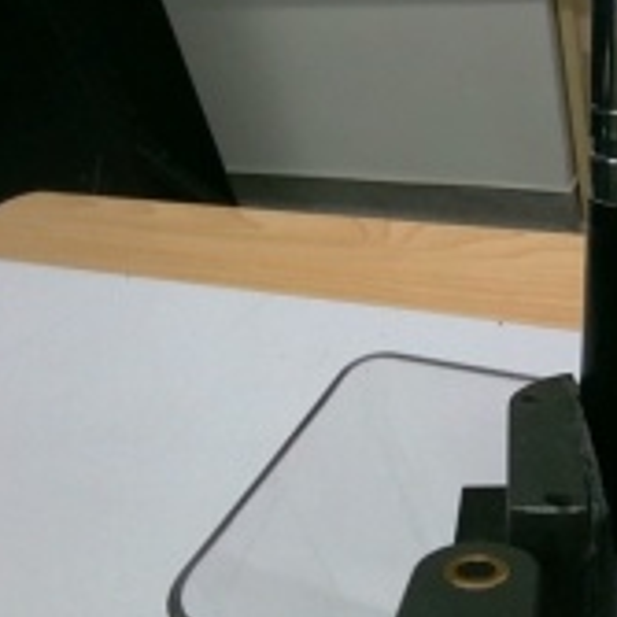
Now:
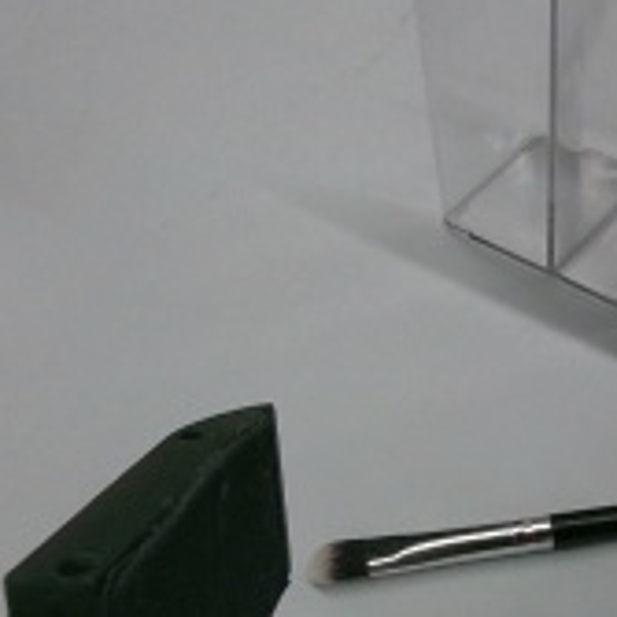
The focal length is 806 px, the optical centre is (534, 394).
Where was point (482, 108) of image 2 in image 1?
out of view
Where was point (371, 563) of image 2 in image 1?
out of view
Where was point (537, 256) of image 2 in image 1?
out of view
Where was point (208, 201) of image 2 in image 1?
out of view
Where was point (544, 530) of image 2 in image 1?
out of view
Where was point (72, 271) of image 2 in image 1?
out of view
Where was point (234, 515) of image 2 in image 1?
on the gripper
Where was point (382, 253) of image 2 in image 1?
out of view
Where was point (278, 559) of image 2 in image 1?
on the gripper
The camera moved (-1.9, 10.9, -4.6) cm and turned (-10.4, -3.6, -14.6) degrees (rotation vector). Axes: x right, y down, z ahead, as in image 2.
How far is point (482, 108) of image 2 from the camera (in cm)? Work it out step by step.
Same point in image 1: out of view, so can't triangulate
Estimated depth ≈ 20.3 cm
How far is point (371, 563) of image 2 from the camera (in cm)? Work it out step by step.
Same point in image 1: out of view, so can't triangulate
Estimated depth ≈ 17.4 cm
